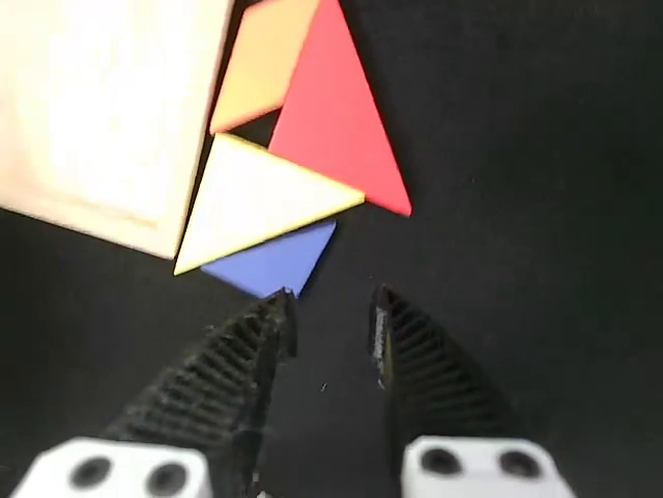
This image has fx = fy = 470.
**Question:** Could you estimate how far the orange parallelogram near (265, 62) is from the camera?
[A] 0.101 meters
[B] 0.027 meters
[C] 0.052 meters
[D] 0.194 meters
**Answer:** [D]

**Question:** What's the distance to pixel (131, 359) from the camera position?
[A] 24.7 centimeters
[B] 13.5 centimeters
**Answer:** [A]

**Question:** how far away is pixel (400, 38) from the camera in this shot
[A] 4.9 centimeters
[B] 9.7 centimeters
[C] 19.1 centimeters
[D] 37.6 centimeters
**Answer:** [C]

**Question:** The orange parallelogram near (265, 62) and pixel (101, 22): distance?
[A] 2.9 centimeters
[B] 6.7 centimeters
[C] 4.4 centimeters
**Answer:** [B]

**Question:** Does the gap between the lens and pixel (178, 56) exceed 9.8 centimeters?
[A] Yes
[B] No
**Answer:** [A]

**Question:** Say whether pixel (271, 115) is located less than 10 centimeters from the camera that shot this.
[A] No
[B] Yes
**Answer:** [A]

